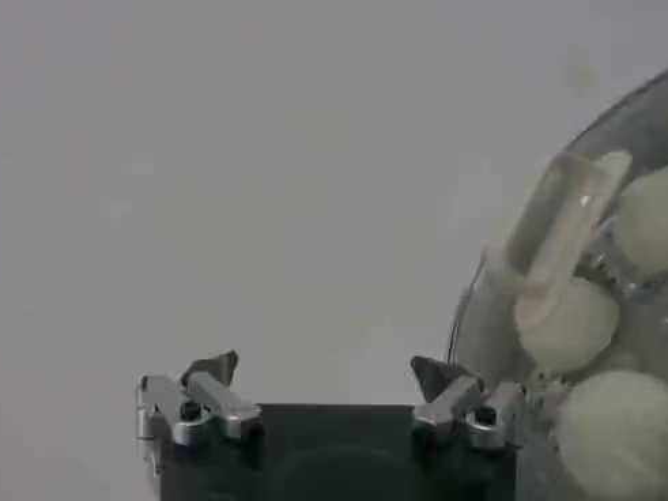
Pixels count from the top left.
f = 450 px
Query: Which has the lower depth value, the surface at (x=587, y=106) or the surface at (x=154, y=253)? Reply in plain English.
Result: In this photo, of the surface at (x=587, y=106) and the surface at (x=154, y=253), the one closer to the camera is the surface at (x=154, y=253).
Query: Less than 200 mm from the camera: is that where the surface at (x=148, y=222) is? Write 1 for yes and 0 for no.
Result: 0
Query: What's the depth to the surface at (x=10, y=63)? Reply in plain English.
Result: The distance from the camera to the surface at (x=10, y=63) is 526 mm.
Query: Range to the surface at (x=132, y=391)? Reply in plain English.
Result: The distance between the camera and the surface at (x=132, y=391) comes out to 540 mm.
Query: What's the camera's distance to the surface at (x=214, y=271)? Reply in plain English.
Result: The surface at (x=214, y=271) appears at a camera distance of 561 mm.
Query: Based on this photo, what's the distance between the surface at (x=214, y=271) and the surface at (x=587, y=106)? Reply in plain English.
Result: The distance from the surface at (x=214, y=271) to the surface at (x=587, y=106) is 554 mm.
Query: At what distance from the camera does the surface at (x=12, y=168) appear? Reply in plain English.
Result: Looking through the camera, the surface at (x=12, y=168) is about 523 mm away.
